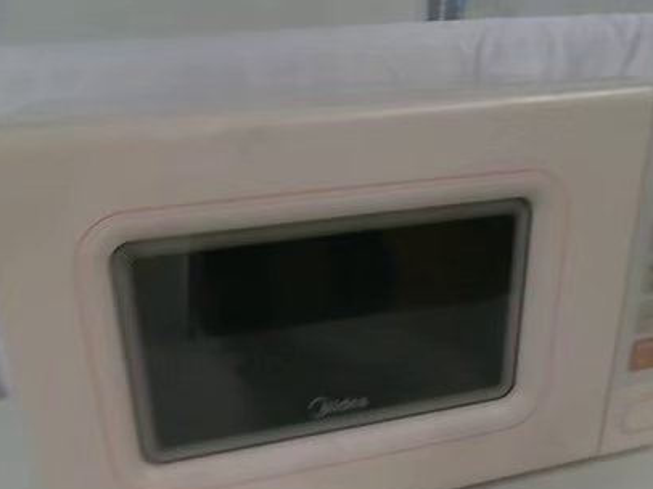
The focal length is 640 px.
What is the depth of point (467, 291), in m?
0.362
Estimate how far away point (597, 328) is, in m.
0.388
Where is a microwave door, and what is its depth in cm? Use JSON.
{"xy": [312, 335], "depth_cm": 34.7}
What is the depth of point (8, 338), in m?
0.295
